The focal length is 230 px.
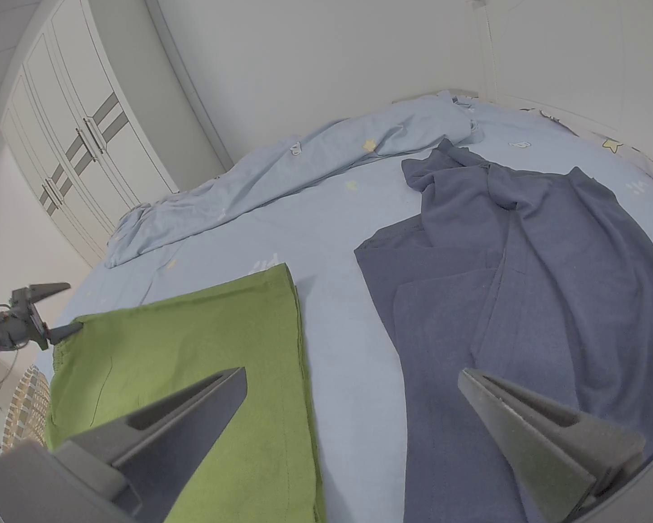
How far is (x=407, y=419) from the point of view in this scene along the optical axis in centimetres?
13.6

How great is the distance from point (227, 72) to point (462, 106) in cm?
132.5

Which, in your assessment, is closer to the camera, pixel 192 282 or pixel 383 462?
pixel 383 462

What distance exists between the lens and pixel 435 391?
14.0 centimetres

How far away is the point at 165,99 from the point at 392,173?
1.44m

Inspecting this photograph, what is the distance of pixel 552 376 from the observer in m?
0.10

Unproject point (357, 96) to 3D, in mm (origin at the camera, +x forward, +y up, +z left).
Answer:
(1187, 969, -168)

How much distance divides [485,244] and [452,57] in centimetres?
147.3

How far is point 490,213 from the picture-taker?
0.750 feet

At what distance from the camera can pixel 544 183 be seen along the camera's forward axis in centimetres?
22.7

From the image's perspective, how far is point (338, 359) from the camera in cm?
19.4

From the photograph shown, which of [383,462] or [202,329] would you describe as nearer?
[383,462]

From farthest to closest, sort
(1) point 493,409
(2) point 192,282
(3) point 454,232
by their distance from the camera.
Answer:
(2) point 192,282, (3) point 454,232, (1) point 493,409

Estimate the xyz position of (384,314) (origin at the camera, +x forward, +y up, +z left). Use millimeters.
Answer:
(208, -49, -53)

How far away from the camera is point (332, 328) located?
221mm

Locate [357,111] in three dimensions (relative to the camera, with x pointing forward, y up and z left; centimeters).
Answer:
(124.1, 89.6, -17.4)

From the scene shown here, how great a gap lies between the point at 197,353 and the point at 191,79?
169.6cm

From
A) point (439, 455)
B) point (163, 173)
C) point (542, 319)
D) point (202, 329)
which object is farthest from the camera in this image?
point (163, 173)

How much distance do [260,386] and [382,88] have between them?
4.957ft

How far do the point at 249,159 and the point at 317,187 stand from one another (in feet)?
1.20

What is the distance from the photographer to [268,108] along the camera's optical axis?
50.30 inches

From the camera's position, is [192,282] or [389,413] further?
[192,282]

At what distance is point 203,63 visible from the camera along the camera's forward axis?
1.07m
